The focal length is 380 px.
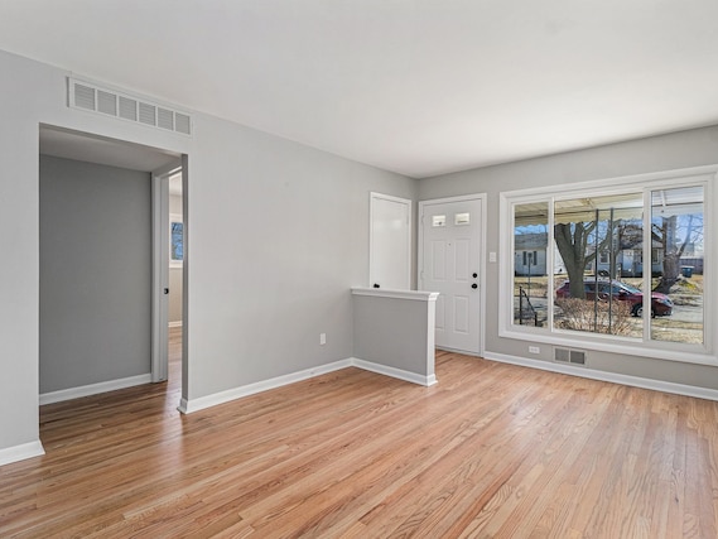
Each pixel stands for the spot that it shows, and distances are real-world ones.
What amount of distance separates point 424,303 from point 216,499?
2.52 meters

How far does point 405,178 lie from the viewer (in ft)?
18.1

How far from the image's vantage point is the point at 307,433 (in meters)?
2.81

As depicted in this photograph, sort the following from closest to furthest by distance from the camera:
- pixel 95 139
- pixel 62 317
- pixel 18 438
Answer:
pixel 18 438, pixel 95 139, pixel 62 317

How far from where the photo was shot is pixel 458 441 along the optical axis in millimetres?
2692

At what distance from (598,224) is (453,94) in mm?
2523

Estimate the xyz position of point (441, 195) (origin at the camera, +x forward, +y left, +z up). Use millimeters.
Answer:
(5459, -1175, 1066)

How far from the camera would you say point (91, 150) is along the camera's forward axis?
3.36 meters

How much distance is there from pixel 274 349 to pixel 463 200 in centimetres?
318

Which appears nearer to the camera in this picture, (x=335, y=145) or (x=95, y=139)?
(x=95, y=139)

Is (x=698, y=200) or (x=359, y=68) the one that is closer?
(x=359, y=68)

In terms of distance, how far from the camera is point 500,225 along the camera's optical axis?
4876 mm

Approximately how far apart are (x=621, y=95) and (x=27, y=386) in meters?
4.61

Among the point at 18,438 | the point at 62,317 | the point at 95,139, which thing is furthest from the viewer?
the point at 62,317

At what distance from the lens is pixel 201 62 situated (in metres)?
2.46

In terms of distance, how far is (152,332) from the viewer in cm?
413

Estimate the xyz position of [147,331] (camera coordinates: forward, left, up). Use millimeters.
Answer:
(4125, 2290, -668)

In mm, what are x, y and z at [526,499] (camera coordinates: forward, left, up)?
(2032, -895, -1224)

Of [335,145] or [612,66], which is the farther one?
[335,145]

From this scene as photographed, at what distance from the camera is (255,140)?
144 inches

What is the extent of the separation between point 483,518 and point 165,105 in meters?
3.51

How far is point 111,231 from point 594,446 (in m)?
4.60

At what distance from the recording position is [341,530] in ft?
5.86
